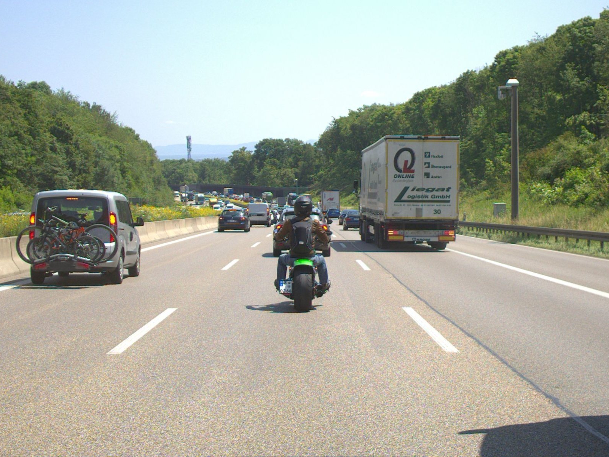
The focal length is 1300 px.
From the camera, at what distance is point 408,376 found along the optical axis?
39.0 feet

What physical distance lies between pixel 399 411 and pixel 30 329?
7.58 m

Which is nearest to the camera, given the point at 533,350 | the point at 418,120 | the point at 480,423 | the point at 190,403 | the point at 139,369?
the point at 480,423

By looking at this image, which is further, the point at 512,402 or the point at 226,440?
the point at 512,402

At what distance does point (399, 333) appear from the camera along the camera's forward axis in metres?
15.7

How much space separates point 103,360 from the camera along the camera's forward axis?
510 inches

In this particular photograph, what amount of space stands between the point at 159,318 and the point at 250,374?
6.15 m

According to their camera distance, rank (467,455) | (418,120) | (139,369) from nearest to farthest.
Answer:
(467,455)
(139,369)
(418,120)

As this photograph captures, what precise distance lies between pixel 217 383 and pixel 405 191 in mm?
33302

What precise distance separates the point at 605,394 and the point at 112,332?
7071 mm

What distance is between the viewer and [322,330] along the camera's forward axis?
1617 centimetres

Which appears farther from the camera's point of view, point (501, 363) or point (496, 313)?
point (496, 313)

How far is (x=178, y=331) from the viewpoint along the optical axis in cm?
1594

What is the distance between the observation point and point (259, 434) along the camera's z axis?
8769 mm

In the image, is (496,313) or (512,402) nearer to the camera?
(512,402)

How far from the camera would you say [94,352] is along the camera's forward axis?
1375 centimetres

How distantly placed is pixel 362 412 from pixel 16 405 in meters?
2.67

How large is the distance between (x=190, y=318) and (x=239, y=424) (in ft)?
28.2

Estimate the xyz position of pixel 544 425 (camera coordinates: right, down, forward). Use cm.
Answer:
(168, 138, 915)

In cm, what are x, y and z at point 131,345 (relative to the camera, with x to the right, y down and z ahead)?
(-190, 128, 1435)

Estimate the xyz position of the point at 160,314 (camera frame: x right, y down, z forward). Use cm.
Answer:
(-204, 121, 1851)

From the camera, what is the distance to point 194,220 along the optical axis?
228ft

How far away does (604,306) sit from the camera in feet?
67.0
